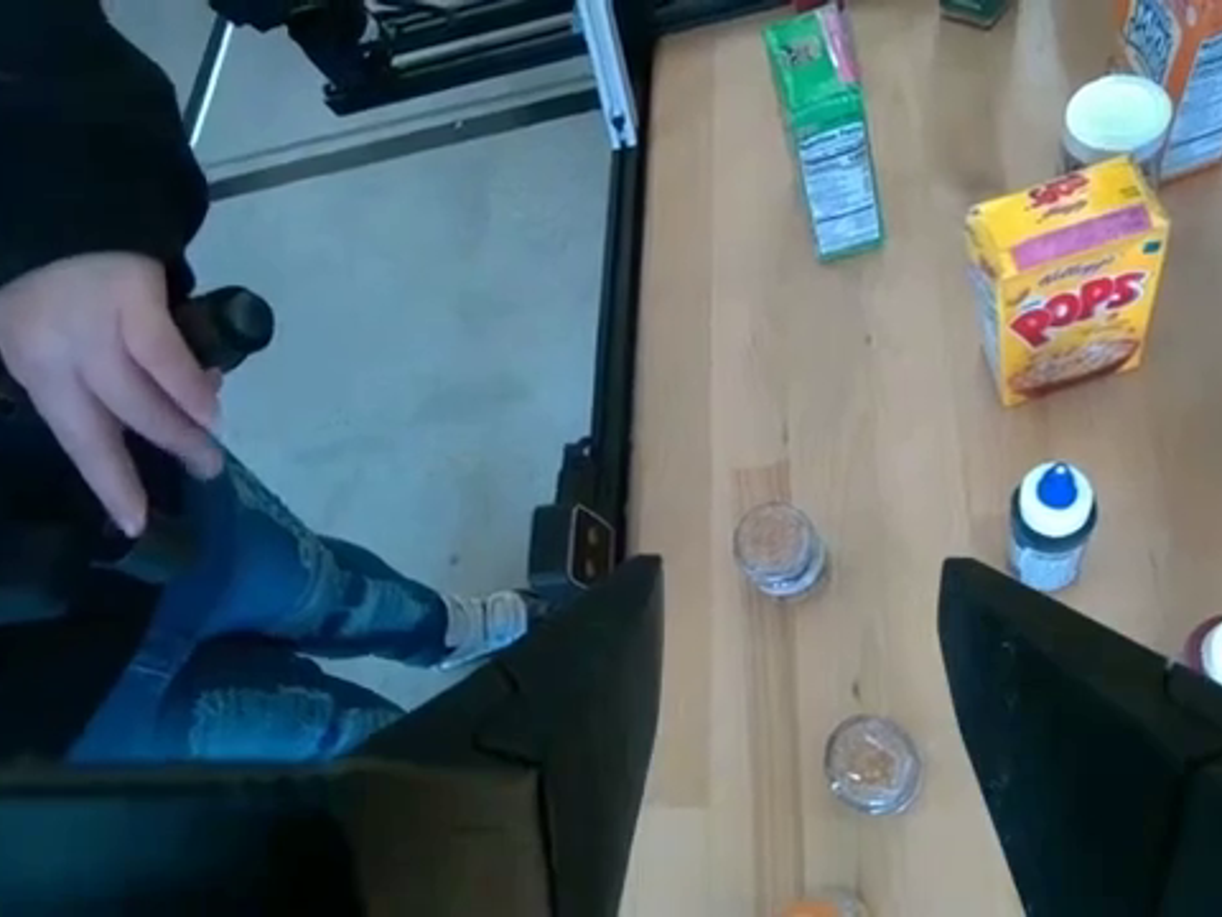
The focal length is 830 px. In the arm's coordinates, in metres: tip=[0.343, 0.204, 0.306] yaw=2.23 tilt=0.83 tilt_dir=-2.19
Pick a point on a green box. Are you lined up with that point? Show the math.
Green box: pixel (813, 67)
Going straight down, the gripper lands at: (956, 764)
Offset right in the picture ≈ -0.030 m
Offset up in the picture ≈ 0.318 m
Picture right, in the arm's axes = (cos(yaw), sin(yaw)) = (cos(2.23), sin(2.23)) = (-0.612, 0.790)
Picture up, in the arm's axes = (-sin(yaw), cos(yaw)) = (-0.790, -0.612)
Move = offset right * picture right + offset up * picture up = -0.030 * (-0.612, 0.790) + 0.318 * (-0.790, -0.612) = (-0.233, -0.218) m
New position = tip + move = (0.343, 0.204) + (-0.233, -0.218) = (0.110, -0.014) m
Length of the move = sqrt((-0.233)^2 + (-0.218)^2) = 0.319 m
Lined up (within 0.02 m)? 0.319 >= 0.02, so no
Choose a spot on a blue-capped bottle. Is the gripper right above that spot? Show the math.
Blue-capped bottle: pixel (1055, 500)
Going straight down, the gripper lands at: (956, 764)
Offset right in the picture ≈ 0.052 m
Offset up in the picture ≈ 0.089 m
Picture right, in the arm's axes = (cos(yaw), sin(yaw)) = (cos(2.23), sin(2.23)) = (-0.612, 0.790)
Picture up, in the arm's axes = (-sin(yaw), cos(yaw)) = (-0.790, -0.612)
Move = offset right * picture right + offset up * picture up = 0.052 * (-0.612, 0.790) + 0.089 * (-0.790, -0.612) = (-0.102, -0.013) m
New position = tip + move = (0.343, 0.204) + (-0.102, -0.013) = (0.241, 0.191) m
Length of the move = sqrt((-0.102)^2 + (-0.013)^2) = 0.103 m
Lined up (within 0.02 m)? 0.103 >= 0.02, so no
